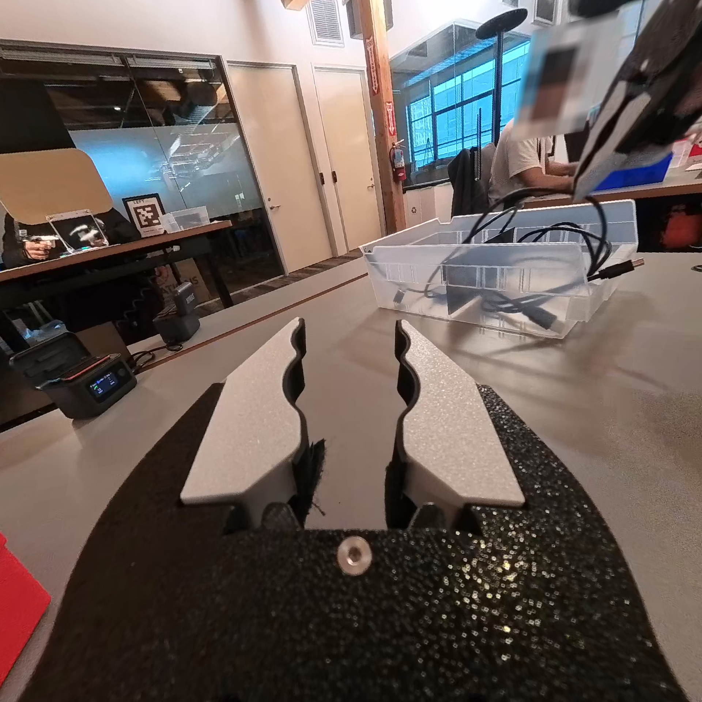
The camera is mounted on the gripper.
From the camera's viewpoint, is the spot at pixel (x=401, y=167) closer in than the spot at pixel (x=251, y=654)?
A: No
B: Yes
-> A
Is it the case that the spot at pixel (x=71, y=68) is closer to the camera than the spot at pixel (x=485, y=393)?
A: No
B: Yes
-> A
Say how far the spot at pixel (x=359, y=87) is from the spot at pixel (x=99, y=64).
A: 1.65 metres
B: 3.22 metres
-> B
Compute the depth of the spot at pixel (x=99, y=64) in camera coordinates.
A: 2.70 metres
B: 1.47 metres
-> A
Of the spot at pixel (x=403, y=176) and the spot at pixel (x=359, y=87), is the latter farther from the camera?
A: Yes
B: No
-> A
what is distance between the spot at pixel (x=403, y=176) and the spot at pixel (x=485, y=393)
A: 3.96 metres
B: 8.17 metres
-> A
